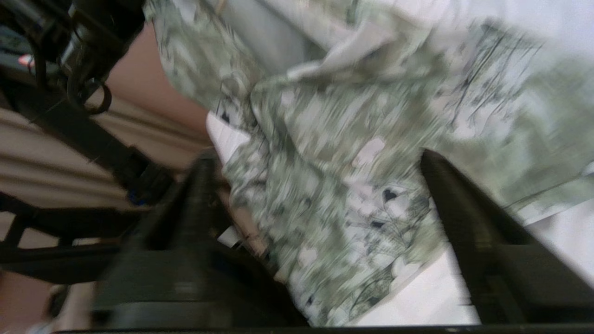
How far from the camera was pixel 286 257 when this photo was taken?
0.492 m

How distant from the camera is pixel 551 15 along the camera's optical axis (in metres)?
0.291

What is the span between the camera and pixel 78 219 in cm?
35.4

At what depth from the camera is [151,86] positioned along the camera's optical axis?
1.568m

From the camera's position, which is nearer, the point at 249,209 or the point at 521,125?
the point at 521,125

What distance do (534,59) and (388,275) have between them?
25.5cm

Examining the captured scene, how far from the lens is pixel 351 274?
376 mm

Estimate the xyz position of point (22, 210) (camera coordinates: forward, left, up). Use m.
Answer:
(0.335, 0.311, -0.046)

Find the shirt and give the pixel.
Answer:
[334,153]

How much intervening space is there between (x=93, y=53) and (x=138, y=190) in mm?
332

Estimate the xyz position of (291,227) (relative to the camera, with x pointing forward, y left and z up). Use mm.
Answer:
(488, 12, -94)

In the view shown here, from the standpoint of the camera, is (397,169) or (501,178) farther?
(397,169)

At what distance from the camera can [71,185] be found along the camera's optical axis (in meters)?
1.182

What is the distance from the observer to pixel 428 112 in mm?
346

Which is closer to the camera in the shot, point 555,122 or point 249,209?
point 555,122

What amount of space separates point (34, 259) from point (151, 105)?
1467 millimetres

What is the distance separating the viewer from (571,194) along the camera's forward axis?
0.761 feet

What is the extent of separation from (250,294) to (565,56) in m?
0.456
